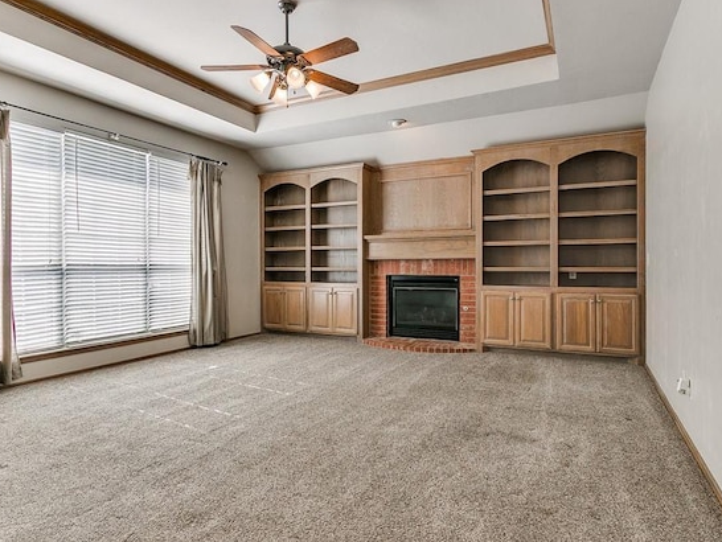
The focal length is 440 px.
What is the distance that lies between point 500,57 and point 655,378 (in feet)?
10.5

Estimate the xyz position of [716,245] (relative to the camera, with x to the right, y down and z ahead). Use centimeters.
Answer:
(167, -12, 199)

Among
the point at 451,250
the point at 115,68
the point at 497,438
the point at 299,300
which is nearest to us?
the point at 497,438

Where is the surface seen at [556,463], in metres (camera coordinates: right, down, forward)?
(1.06, 1.04, 2.37)

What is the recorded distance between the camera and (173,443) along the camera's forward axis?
282cm

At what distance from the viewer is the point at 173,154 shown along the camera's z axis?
18.2 ft

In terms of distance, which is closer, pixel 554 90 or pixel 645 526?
pixel 645 526

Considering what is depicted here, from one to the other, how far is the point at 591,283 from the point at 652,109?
204cm

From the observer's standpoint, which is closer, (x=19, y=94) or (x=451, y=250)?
(x=19, y=94)

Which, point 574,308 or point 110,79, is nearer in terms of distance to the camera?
point 110,79

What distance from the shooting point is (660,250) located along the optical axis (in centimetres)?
350

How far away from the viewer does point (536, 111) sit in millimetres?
4734

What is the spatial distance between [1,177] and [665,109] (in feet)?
18.1

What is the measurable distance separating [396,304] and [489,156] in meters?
2.38

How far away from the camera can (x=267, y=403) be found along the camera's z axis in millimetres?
3554

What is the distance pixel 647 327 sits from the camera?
14.0ft

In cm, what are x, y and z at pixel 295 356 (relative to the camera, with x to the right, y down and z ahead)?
(-77, 101, 532)

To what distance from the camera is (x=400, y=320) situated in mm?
6266

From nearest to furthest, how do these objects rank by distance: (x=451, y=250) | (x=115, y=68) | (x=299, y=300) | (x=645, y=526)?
(x=645, y=526), (x=115, y=68), (x=451, y=250), (x=299, y=300)

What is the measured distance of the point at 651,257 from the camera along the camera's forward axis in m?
4.02

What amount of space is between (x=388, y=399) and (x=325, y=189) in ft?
13.3

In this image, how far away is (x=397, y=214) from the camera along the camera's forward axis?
20.6 ft

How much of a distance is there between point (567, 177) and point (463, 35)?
2.41m
